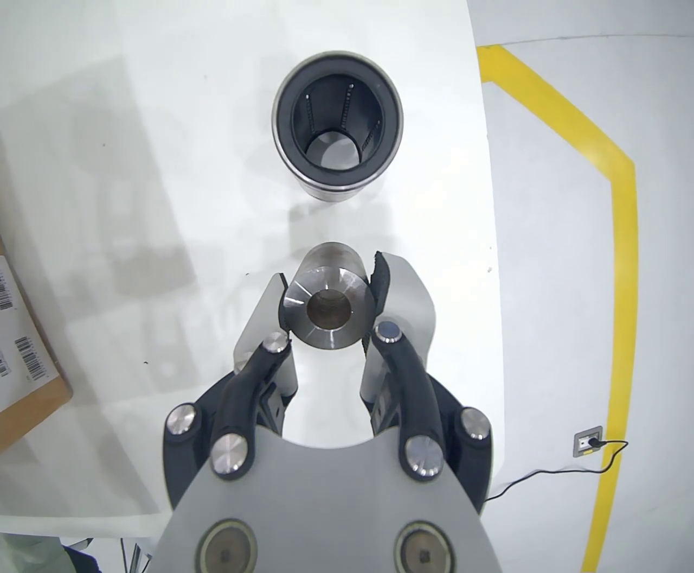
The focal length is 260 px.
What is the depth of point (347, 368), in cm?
19.8
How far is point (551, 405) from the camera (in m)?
0.861
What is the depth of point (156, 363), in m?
0.193
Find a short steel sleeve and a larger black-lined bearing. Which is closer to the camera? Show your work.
Short steel sleeve: pixel (327, 311), depth: about 10.5 cm
Larger black-lined bearing: pixel (337, 146), depth: about 16.3 cm
Comparison: 10.5 < 16.3
Answer: short steel sleeve
